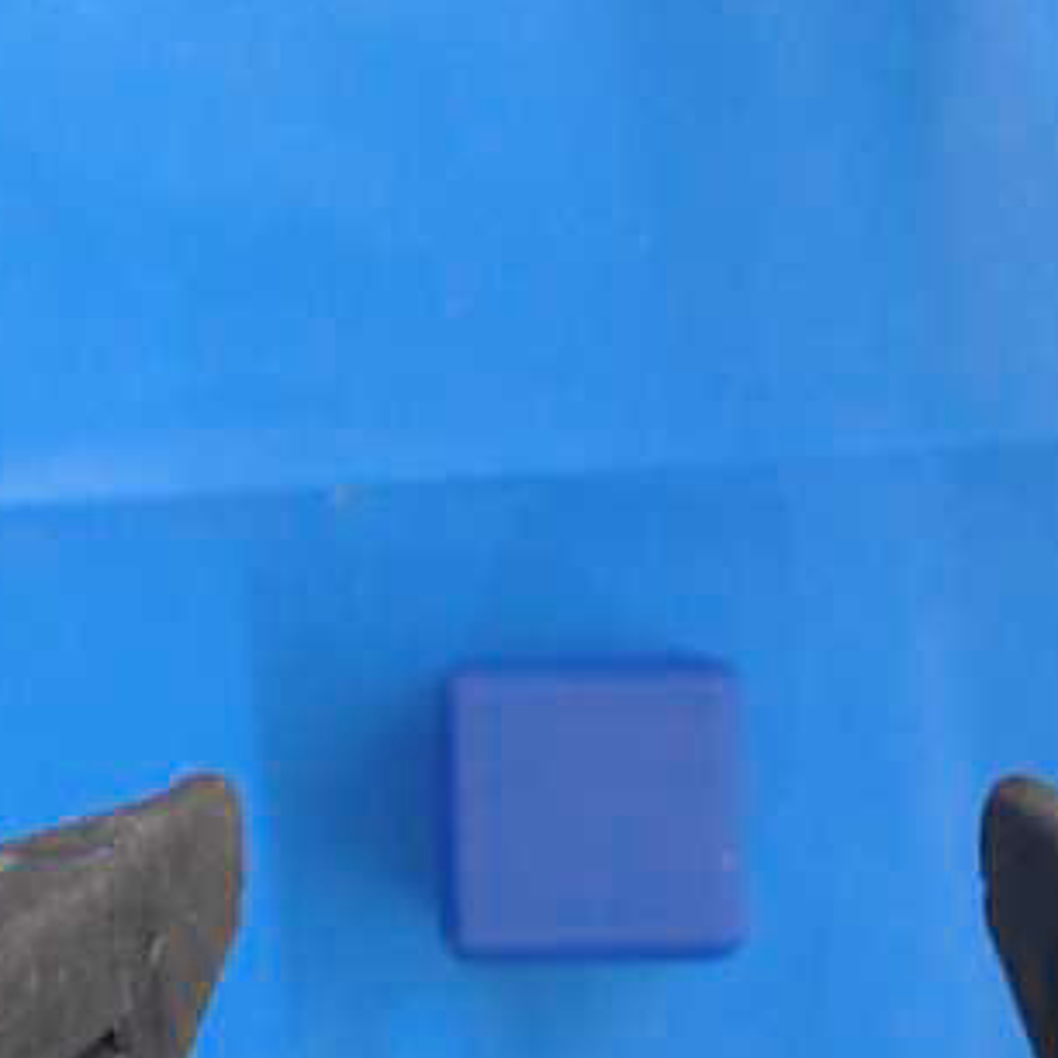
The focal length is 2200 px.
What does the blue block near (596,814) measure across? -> about 3.9 cm
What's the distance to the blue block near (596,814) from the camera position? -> about 29.1 cm
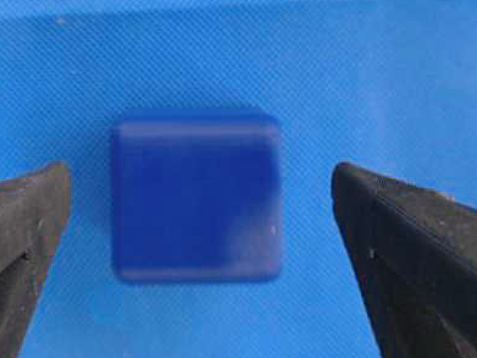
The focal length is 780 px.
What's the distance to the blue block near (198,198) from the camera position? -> about 18.2 cm
